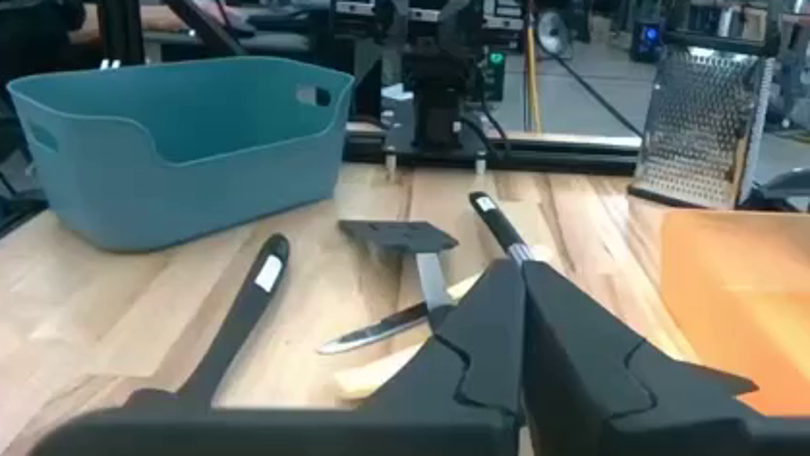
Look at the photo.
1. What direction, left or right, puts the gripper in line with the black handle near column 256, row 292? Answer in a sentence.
From the hand's current position, the black handle near column 256, row 292 is to the left.
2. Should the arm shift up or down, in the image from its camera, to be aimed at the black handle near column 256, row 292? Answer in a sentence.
Aiming the end effector at the black handle near column 256, row 292 requires, in the camera image, a move down.
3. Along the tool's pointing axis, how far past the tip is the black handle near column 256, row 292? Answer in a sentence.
The fingertips would draw level with the black handle near column 256, row 292 after a forward move of 10.8 inches.
